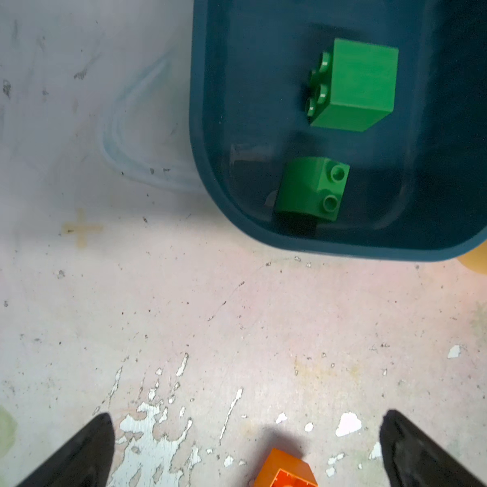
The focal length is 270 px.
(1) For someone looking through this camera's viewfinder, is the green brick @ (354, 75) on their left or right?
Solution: Right.
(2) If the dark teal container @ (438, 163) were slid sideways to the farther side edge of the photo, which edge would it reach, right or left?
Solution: Left.
